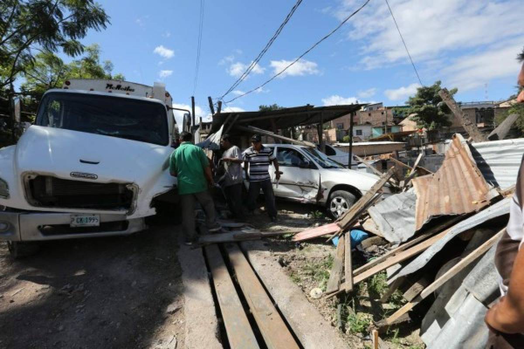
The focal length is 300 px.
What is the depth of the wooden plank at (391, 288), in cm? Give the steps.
Edge pixels: (404, 276), (381, 302)
Real size: about 34.7 cm
Apparent size = sqrt((404 - 381)^2 + (302 - 276)^2) = 35 px
Distance = focal length * real size / apparent size = 300 * 34.7 / 35 = 297.4 cm
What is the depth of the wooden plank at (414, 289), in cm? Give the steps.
Edge pixels: (404, 299), (427, 279)
Real size: about 27.6 cm
Apparent size = sqrt((427 - 404)^2 + (299 - 279)^2) = 30 px
Distance = focal length * real size / apparent size = 300 * 27.6 / 30 = 276.0 cm
